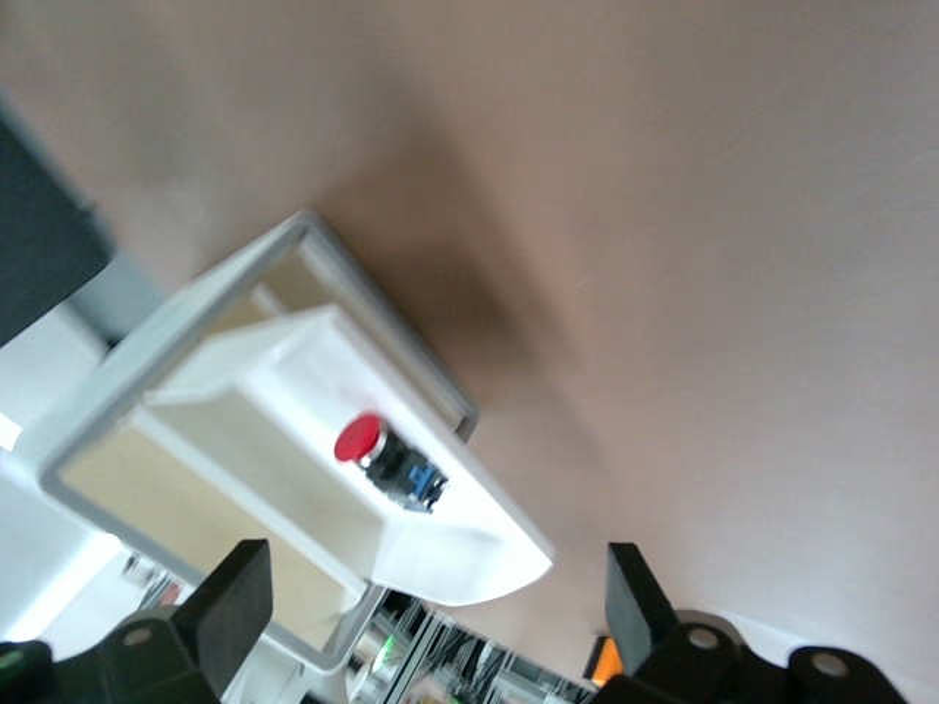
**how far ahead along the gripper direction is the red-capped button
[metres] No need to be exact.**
0.23 metres

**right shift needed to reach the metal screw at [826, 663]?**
yes

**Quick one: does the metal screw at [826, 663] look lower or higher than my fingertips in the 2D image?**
lower

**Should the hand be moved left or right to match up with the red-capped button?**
left

